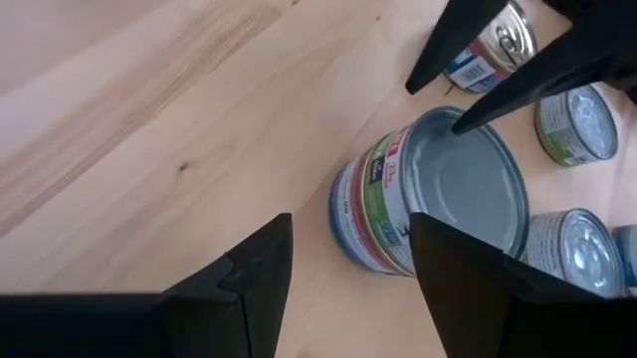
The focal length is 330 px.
Was the camera aimed too far left to have the tin located at (571, 248) centred? Yes
If the tin located at (571, 248) gets towed away from the middle of the image, which side goes last, left or right? Left
